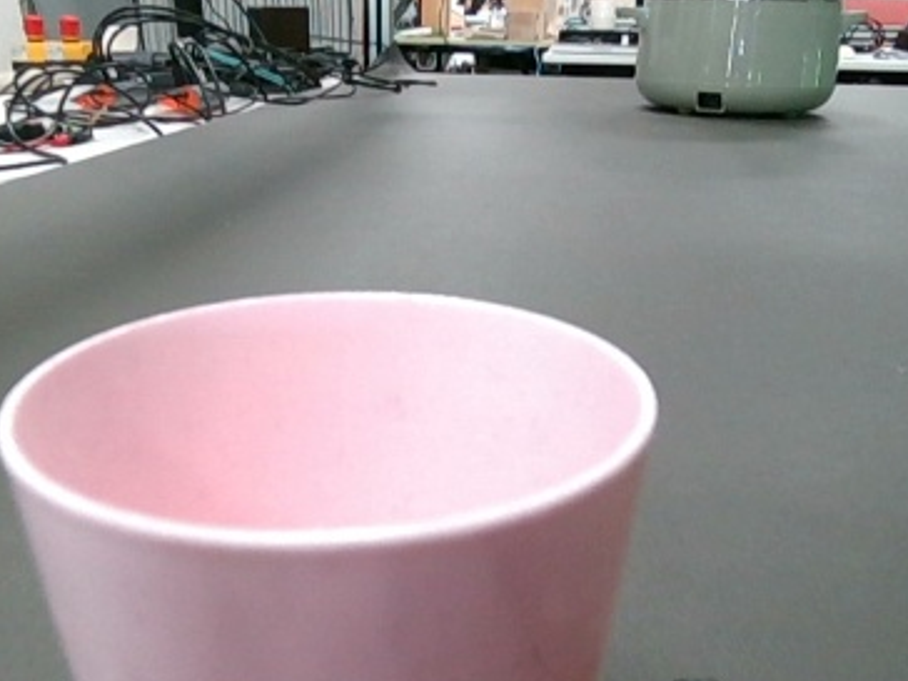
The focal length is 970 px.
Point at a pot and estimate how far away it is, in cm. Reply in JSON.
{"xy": [737, 38], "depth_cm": 111.2}
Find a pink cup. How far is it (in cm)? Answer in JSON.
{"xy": [360, 662], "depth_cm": 8.5}
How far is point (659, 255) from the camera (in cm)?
51.5
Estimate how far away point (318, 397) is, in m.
0.144
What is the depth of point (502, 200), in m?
0.654
